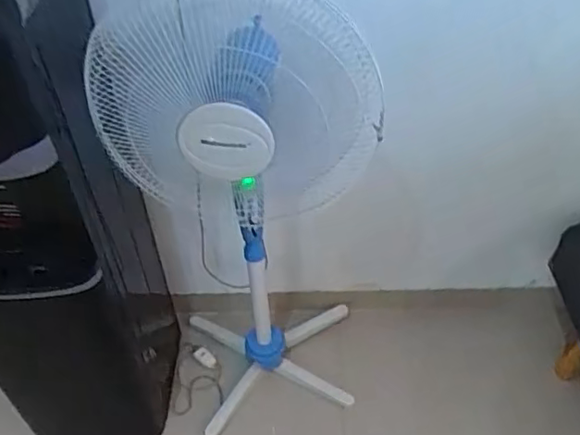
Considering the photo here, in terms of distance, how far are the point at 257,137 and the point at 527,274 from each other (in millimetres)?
1017

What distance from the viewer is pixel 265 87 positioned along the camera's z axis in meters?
0.843

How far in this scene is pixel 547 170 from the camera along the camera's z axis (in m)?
1.310

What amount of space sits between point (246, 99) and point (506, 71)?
48.4 centimetres

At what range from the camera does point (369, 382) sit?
152.7 centimetres

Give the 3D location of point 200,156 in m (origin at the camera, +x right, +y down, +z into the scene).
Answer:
(-0.134, -0.088, 0.866)

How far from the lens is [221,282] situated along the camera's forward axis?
1491 millimetres

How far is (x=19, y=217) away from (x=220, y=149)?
0.389m

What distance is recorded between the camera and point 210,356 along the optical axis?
1.555 m

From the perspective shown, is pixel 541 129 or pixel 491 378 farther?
pixel 491 378

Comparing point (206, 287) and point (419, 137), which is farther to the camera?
point (206, 287)

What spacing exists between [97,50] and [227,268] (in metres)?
0.635

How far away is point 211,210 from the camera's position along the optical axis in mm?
1139

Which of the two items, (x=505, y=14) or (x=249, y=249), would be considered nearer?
(x=505, y=14)

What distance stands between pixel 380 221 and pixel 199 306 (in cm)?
58.0

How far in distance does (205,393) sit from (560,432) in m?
0.858

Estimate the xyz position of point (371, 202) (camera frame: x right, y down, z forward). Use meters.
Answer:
(0.194, -0.034, 1.418)

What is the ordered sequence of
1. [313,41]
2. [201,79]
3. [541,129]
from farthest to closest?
[541,129] > [201,79] > [313,41]

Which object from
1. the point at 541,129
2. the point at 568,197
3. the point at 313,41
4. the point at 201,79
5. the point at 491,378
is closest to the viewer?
the point at 313,41

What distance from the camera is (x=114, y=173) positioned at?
1.189 meters

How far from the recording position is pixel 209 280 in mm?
1500

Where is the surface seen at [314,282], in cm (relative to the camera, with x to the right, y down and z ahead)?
(6.8, 18.2, 160.5)

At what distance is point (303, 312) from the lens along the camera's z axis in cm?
170.8
